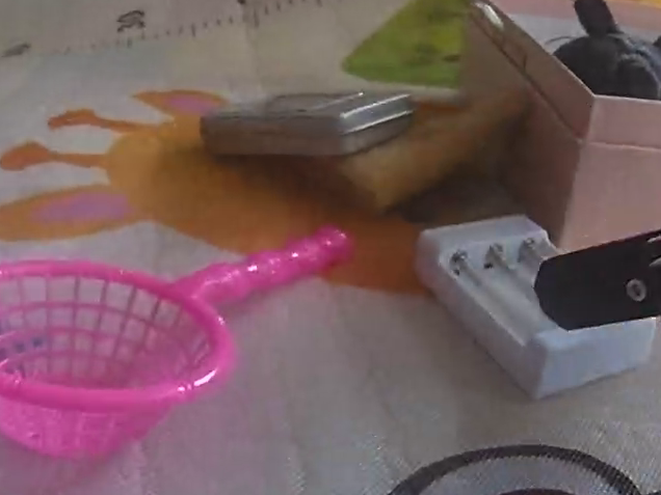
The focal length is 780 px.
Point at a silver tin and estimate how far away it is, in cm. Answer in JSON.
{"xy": [307, 121], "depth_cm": 31.0}
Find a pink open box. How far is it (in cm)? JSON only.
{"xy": [650, 137], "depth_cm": 25.4}
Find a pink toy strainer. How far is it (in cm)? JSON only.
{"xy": [77, 345], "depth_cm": 22.8}
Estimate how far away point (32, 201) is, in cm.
30.8
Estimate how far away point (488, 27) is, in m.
0.358
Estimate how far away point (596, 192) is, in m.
0.266
